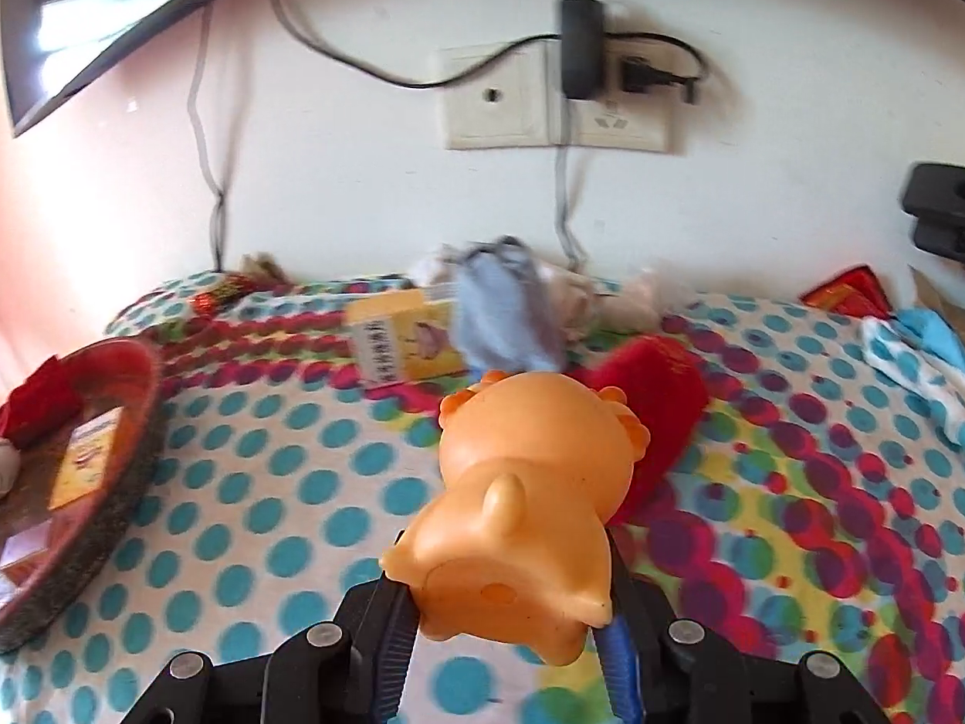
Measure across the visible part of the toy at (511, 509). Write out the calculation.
Actual size: about 6.4 cm
Endpoints: (485, 638), (541, 371)
Size in the image = sqrt((541 - 485)^2 + (638 - 371)^2) = 273 px
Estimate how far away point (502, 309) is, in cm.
22.2
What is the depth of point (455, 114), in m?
0.302
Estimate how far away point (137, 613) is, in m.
0.179
